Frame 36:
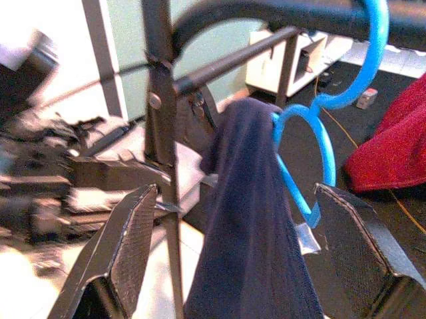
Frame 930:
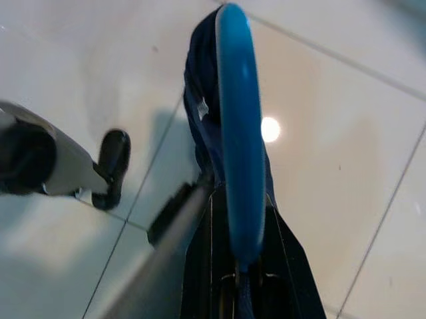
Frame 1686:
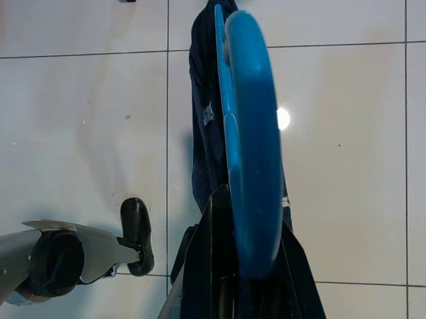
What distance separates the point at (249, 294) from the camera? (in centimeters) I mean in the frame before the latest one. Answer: 6.6 cm
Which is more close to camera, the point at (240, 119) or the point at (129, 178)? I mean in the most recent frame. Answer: the point at (240, 119)
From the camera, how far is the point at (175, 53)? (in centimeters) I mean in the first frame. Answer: 18.2 cm
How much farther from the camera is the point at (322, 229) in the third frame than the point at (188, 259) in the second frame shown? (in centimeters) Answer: 58.3 cm
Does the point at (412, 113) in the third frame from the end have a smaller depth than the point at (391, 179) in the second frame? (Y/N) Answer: N
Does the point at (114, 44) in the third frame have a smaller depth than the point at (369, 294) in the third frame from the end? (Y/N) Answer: N
